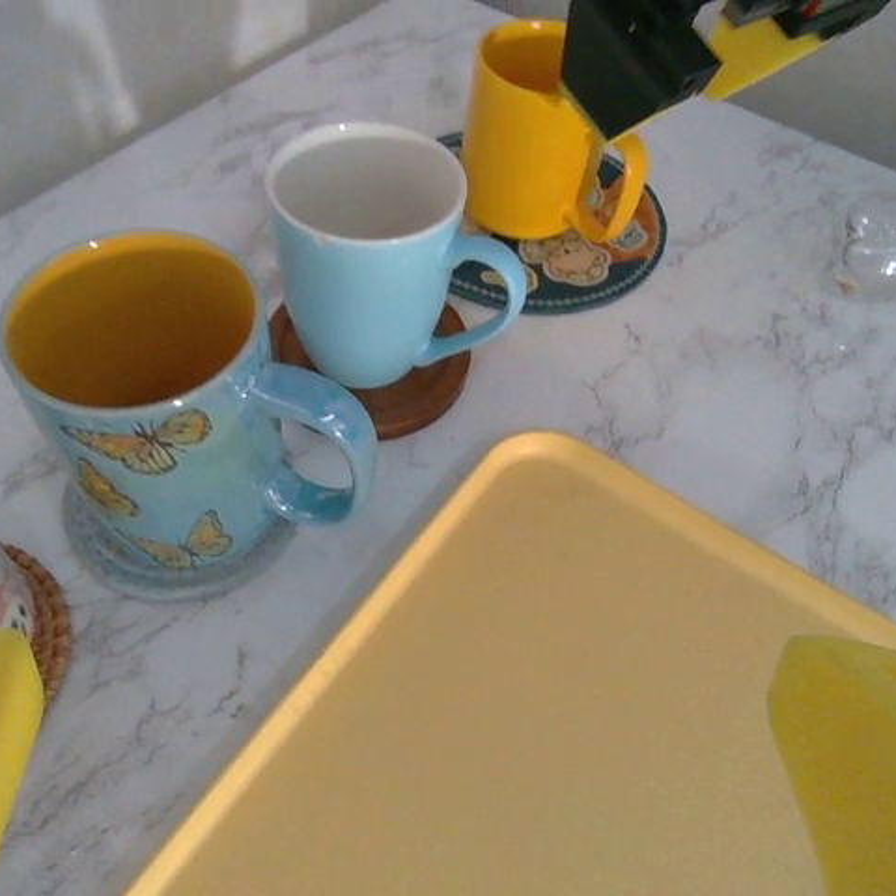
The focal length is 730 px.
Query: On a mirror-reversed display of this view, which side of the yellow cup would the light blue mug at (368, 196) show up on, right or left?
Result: right
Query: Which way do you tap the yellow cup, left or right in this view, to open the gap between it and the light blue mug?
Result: right
